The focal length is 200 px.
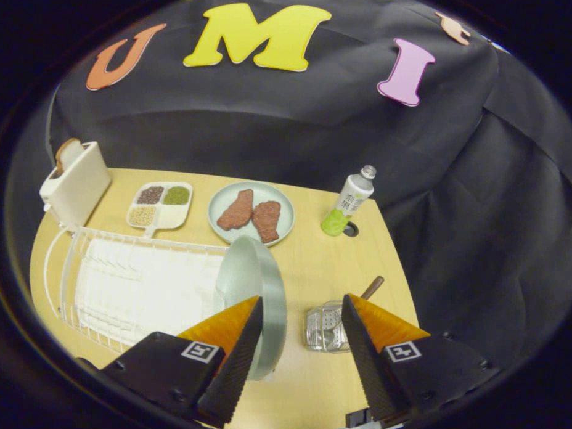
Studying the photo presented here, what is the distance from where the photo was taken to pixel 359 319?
0.334 ft

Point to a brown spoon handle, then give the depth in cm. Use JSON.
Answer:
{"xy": [373, 286], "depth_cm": 24.0}

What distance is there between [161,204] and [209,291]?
28.3 cm

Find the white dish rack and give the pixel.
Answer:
[138,283]

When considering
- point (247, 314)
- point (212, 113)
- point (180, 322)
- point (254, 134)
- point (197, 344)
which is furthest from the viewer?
point (254, 134)

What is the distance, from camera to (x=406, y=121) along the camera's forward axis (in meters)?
0.490

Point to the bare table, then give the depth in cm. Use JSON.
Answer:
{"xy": [312, 271], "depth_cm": 39.9}

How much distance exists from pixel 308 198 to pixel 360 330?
49.6cm

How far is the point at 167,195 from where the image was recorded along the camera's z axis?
0.458 metres

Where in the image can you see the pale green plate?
(264, 290)

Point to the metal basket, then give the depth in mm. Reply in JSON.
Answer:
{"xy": [325, 327], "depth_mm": 257}

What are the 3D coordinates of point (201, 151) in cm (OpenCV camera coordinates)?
(-26.9, -22.7, 55.9)

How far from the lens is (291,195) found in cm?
56.3

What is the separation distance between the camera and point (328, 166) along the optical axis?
0.635 metres

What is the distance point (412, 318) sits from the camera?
0.337 meters

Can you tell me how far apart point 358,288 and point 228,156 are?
0.556m

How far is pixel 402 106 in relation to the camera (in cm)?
45.0

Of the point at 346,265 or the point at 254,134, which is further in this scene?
the point at 254,134

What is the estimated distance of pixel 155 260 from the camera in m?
0.323

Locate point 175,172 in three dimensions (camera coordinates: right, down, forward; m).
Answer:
(-0.354, -0.154, 0.553)

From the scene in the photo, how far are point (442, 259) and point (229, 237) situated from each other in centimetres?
80.8

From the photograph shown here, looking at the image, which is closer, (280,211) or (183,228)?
(183,228)
